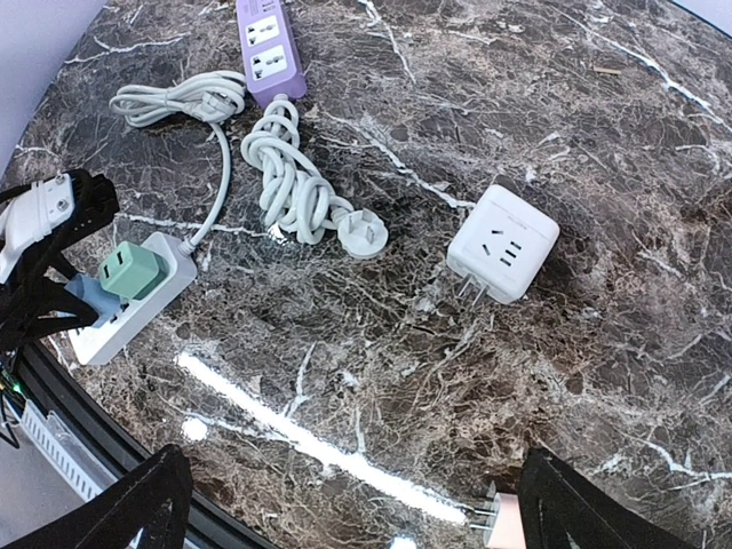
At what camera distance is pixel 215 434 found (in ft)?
1.014

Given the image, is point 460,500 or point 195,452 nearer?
point 460,500

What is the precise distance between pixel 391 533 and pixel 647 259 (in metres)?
0.305

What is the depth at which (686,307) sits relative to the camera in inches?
9.71

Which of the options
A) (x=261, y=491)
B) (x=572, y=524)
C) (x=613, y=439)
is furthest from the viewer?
(x=261, y=491)

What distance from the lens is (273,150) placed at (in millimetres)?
298

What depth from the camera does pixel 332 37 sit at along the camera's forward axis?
351 mm

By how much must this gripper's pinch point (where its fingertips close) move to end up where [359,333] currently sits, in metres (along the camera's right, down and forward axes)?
(0.003, -0.007, 0.206)

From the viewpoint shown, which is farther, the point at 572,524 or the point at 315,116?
the point at 315,116

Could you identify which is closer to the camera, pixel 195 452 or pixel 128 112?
pixel 195 452

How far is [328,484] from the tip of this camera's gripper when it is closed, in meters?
0.224

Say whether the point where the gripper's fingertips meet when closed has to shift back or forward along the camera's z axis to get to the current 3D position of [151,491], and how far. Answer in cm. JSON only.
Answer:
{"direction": "back", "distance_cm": 2.1}

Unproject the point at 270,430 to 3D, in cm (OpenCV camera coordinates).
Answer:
(-7.0, 12.7, 30.0)

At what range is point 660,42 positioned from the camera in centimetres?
28.0

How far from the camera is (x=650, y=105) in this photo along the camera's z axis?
10.87 inches

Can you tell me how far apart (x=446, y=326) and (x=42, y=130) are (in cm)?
62.4

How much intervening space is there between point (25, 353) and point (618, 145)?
2.290 feet

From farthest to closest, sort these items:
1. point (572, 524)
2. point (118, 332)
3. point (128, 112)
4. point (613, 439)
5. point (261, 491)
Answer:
point (128, 112) > point (118, 332) > point (261, 491) > point (613, 439) > point (572, 524)

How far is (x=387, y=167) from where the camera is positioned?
31.6 centimetres

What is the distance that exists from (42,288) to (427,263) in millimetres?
280

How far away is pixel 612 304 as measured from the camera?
0.263 metres

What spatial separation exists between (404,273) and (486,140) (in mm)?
133

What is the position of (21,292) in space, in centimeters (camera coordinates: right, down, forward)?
(-21.1, 1.1, 18.5)

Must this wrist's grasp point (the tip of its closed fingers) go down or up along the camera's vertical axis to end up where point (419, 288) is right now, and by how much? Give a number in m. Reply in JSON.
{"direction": "up", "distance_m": 0.042}

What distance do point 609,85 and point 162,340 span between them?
1.592ft

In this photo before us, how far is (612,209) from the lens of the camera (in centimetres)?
27.3

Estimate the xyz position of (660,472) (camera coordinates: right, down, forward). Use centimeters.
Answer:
(25.4, 16.5, 22.9)
